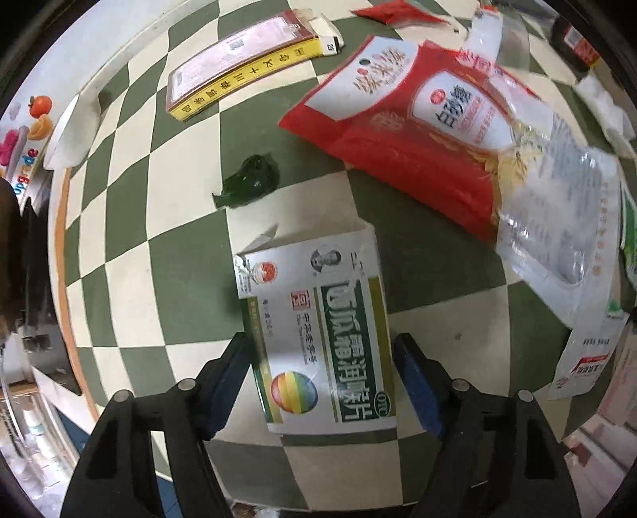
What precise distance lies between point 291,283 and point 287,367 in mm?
39

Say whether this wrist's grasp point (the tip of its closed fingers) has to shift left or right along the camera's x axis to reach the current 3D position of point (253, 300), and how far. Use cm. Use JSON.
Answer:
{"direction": "left", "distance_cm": 3.1}

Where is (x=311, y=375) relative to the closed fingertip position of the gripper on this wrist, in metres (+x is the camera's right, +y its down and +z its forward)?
(-0.004, 0.012, -0.027)

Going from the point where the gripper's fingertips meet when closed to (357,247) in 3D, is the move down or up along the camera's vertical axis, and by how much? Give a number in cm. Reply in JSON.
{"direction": "up", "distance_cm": 4.5}

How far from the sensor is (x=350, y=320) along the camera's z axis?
0.103 metres

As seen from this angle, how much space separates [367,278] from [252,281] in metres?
0.053

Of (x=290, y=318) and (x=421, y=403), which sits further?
(x=290, y=318)

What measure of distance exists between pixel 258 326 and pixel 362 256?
58 millimetres

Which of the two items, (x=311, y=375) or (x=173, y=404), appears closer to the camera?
(x=173, y=404)

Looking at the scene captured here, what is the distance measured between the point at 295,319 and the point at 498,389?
12.2 centimetres

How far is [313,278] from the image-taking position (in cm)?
10.7

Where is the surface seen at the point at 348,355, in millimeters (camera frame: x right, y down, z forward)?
(12, 37, 102)

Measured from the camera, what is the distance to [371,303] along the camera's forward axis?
4.01 inches

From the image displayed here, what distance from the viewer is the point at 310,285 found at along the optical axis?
107 millimetres

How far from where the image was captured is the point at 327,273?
0.106m

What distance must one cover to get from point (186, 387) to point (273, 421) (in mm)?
53

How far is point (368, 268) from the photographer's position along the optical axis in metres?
0.103

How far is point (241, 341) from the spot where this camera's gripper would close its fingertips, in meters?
0.045

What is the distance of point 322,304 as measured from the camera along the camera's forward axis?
106 millimetres

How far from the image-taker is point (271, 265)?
11.0 cm

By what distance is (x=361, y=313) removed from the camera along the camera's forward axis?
103 millimetres

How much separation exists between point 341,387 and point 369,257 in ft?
0.191

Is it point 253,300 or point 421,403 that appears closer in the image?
point 421,403

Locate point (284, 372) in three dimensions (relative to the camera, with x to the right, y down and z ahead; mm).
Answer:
(-17, 47, 106)

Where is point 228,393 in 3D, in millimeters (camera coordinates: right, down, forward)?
(-33, 43, 75)
